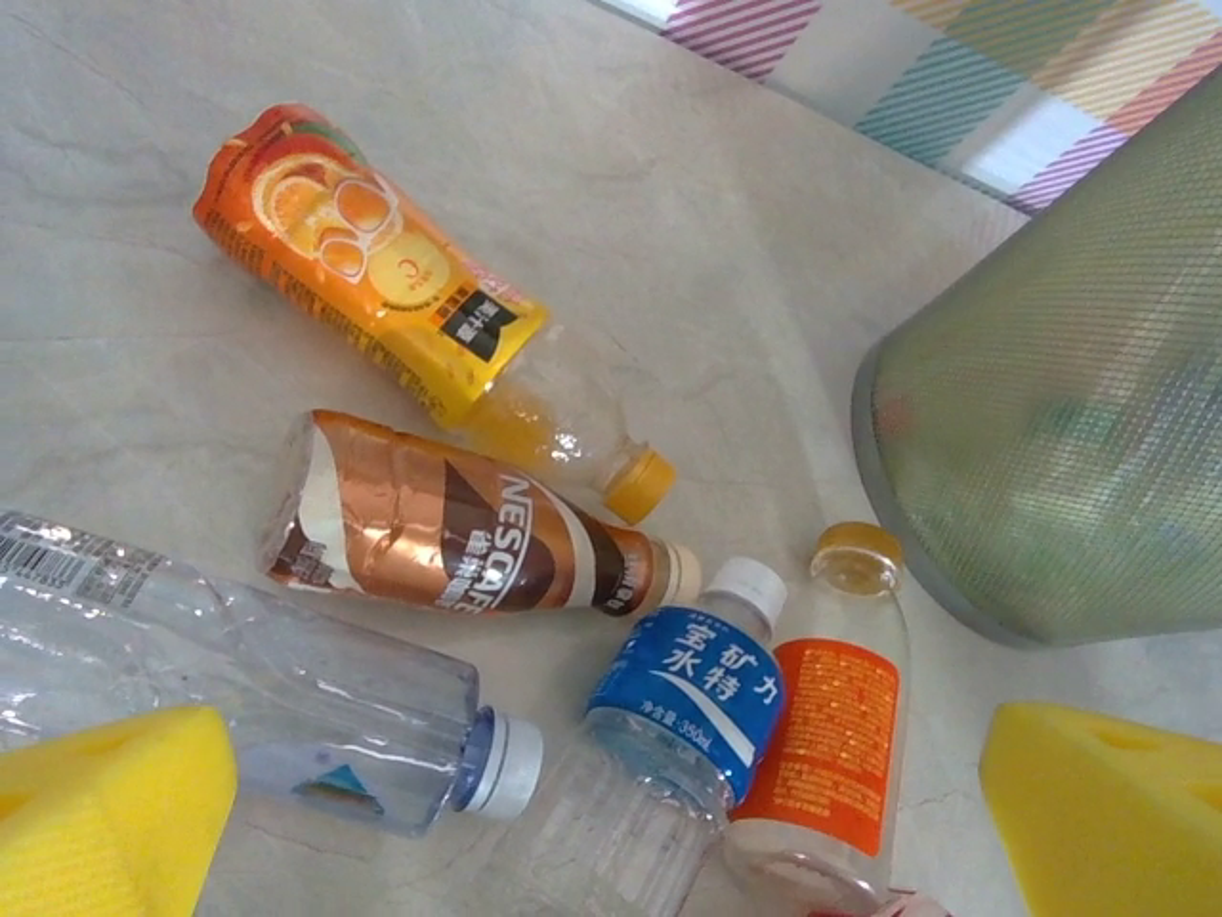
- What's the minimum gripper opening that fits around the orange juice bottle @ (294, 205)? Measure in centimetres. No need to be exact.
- 5 centimetres
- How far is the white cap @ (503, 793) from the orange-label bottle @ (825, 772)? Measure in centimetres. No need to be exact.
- 12 centimetres
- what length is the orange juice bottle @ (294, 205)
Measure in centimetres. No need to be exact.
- 20 centimetres
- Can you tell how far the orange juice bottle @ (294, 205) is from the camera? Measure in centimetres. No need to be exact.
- 26 centimetres
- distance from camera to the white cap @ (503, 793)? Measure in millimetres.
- 232 millimetres
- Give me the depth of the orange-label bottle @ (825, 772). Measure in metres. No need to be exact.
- 0.27 metres
